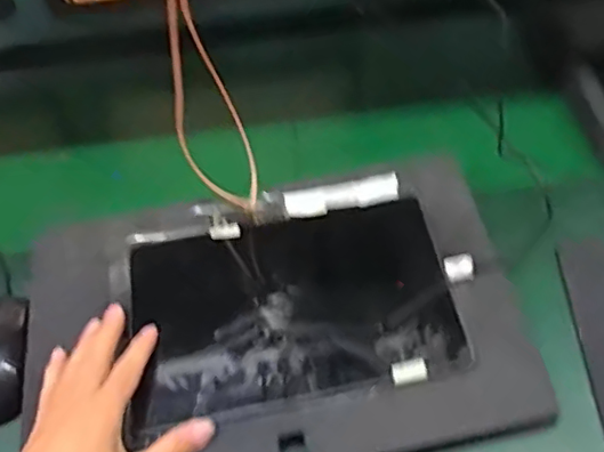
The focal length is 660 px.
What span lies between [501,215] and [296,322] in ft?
0.658

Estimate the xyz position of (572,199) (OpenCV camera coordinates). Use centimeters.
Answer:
(23.9, -2.4, 57.6)

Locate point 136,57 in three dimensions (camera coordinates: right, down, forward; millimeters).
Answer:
(-215, -219, 872)

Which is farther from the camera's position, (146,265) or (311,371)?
(146,265)

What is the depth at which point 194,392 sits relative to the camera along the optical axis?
1.614ft

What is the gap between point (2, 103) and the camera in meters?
0.858

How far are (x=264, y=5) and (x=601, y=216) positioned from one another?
47.3 cm

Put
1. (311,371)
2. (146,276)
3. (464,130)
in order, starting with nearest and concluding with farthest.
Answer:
(311,371), (146,276), (464,130)

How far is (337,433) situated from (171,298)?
6.76 inches

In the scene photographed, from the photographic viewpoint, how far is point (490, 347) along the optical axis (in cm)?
50.4

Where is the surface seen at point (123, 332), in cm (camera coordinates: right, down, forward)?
(-13.5, 8.1, 51.3)

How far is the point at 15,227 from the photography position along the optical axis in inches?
26.81

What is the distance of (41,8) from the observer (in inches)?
31.68

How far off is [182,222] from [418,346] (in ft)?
0.779

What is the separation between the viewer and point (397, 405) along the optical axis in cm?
48.1

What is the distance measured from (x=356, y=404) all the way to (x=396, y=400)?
2.9cm

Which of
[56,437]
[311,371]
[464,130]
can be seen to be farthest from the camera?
[464,130]

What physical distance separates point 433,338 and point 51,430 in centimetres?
27.5

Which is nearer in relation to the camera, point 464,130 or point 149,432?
point 149,432

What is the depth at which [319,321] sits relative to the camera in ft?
1.711

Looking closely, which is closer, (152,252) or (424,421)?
(424,421)

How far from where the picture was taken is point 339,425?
478 millimetres

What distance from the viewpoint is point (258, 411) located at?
0.484 meters
